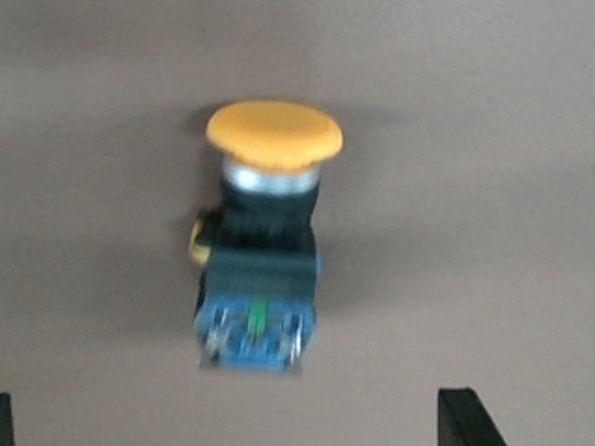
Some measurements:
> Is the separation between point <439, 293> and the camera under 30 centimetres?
yes
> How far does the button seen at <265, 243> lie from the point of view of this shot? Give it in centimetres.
approx. 22.1 centimetres
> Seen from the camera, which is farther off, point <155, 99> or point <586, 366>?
point <586, 366>
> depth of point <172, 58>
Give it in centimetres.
approx. 21.7 centimetres
